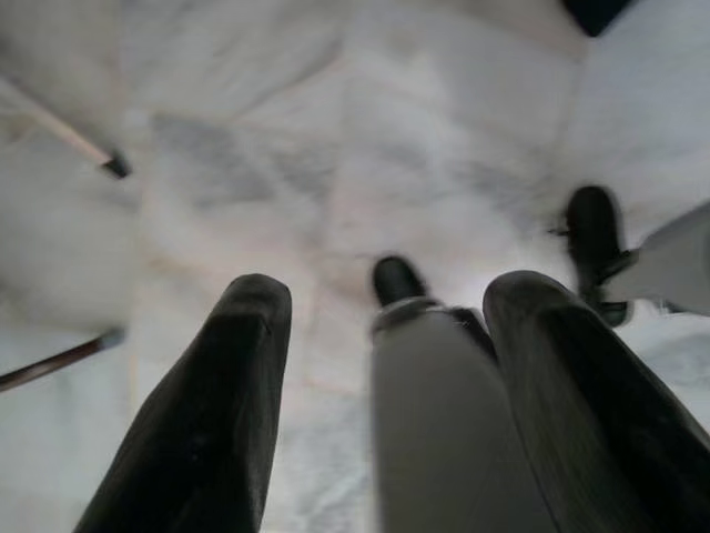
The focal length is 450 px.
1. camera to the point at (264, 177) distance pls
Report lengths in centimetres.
62.0cm.
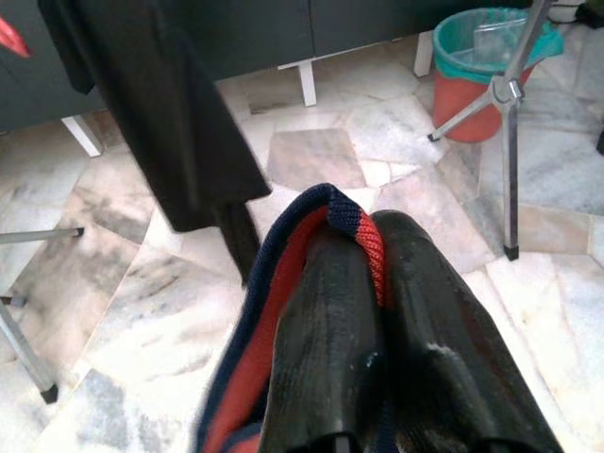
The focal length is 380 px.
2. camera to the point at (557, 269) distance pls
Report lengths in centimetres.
85.6cm.
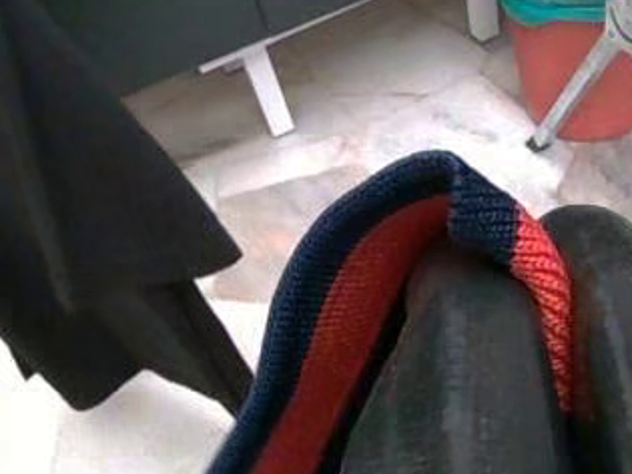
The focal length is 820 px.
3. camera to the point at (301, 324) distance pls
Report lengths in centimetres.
8.9cm.
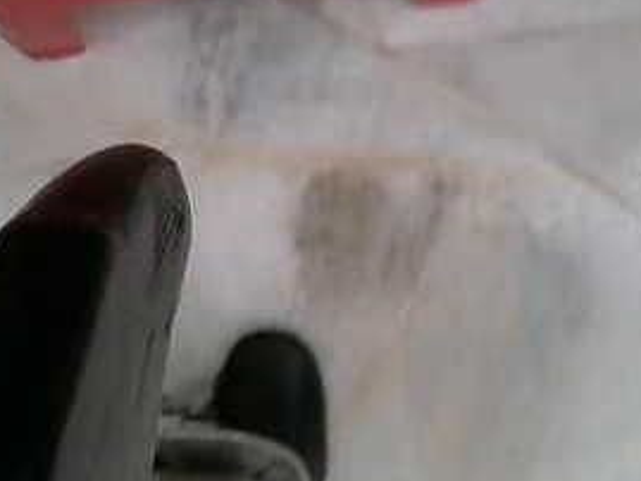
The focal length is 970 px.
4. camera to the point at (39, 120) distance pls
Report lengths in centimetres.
66.4cm.
